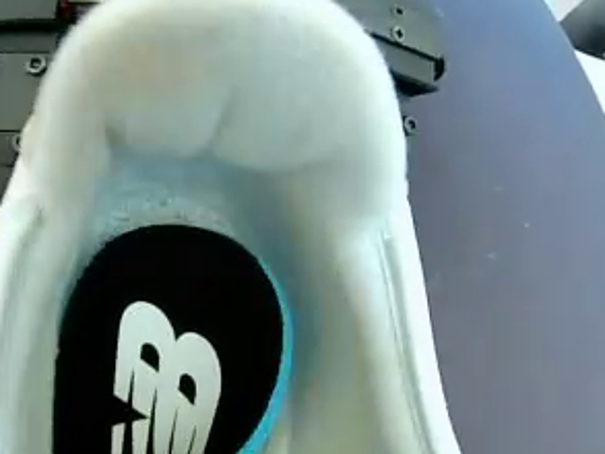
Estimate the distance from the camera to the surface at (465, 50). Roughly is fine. 276mm
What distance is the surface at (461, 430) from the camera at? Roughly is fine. 174mm
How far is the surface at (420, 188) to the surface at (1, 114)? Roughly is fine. 176mm
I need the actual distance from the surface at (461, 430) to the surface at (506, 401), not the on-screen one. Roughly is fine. 35mm
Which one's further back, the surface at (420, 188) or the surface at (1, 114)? the surface at (420, 188)
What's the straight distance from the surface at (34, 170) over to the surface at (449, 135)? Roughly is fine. 217mm
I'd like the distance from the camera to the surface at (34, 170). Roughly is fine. 55mm
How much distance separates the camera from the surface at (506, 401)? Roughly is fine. 190mm
